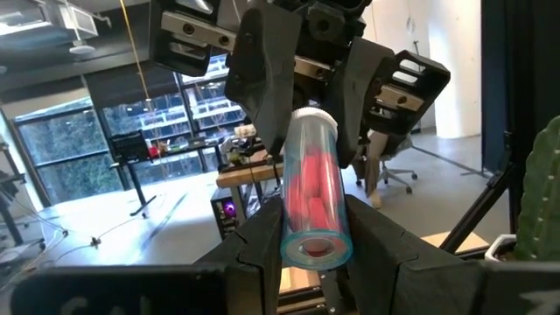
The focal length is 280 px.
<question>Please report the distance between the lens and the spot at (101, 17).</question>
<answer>382.9 centimetres.</answer>
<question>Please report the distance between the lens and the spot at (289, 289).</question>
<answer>67.8 centimetres.</answer>
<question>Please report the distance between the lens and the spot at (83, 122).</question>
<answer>408.0 centimetres.</answer>
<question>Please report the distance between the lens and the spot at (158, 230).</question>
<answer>340.2 centimetres.</answer>
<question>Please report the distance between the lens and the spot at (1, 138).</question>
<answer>352.7 centimetres.</answer>
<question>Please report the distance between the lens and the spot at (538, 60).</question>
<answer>44.3 centimetres.</answer>
